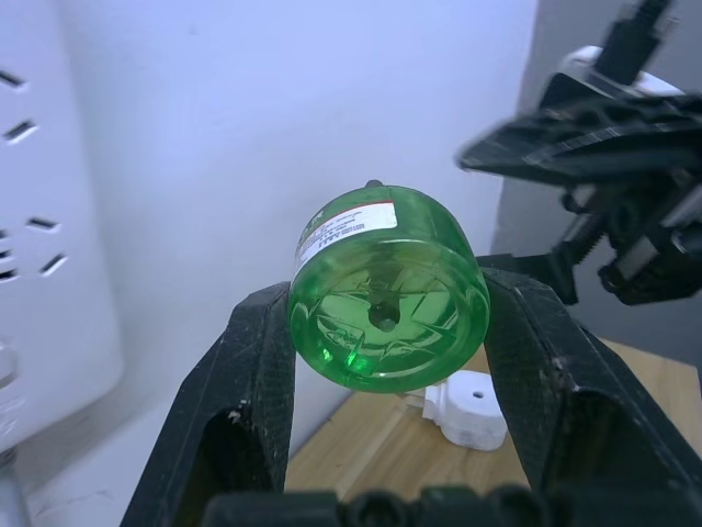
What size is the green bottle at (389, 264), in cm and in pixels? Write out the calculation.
Physical size ≈ 4.8 cm
Edge pixels: (389, 187), (389, 391)
Size in the image = 391 - 187 = 204 px
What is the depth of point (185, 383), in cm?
6.8
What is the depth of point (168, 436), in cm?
6.1
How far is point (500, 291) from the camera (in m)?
0.09
